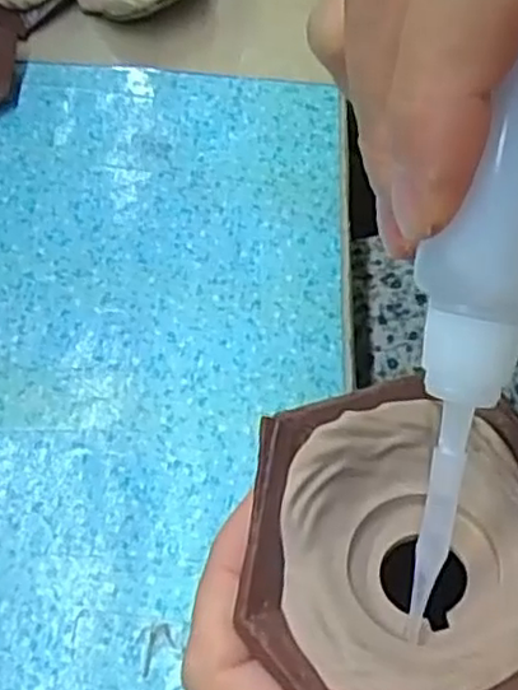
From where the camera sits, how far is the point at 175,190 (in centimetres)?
27.7

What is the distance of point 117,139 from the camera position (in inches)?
11.20

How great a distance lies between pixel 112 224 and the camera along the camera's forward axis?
0.884 ft

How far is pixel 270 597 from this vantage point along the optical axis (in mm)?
154

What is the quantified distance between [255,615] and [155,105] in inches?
7.84

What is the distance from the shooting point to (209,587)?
15.9cm

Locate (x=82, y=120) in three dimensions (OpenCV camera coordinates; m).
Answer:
(-0.063, -0.080, 0.287)

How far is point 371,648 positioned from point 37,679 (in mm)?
107

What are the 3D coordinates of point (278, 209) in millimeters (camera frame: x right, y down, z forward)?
(7, -46, 277)

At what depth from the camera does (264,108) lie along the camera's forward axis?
296 mm

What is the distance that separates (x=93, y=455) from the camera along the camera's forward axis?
237 millimetres

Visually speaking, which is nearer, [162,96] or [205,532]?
[205,532]

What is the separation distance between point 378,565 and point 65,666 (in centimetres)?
10.0

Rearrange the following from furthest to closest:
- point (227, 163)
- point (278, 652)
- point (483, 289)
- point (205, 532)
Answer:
point (227, 163) > point (205, 532) > point (278, 652) > point (483, 289)

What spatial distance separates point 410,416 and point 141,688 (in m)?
0.11

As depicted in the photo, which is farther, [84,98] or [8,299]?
[84,98]

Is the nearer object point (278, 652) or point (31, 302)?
point (278, 652)

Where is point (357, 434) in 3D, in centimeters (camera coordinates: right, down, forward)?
(1.9, 1.7, 15.5)

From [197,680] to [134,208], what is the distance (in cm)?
16.4

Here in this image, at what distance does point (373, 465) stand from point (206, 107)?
178 millimetres

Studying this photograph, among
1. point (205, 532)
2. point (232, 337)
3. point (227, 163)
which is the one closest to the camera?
point (205, 532)

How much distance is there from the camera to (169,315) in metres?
0.26

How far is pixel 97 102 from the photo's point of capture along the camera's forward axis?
291 mm
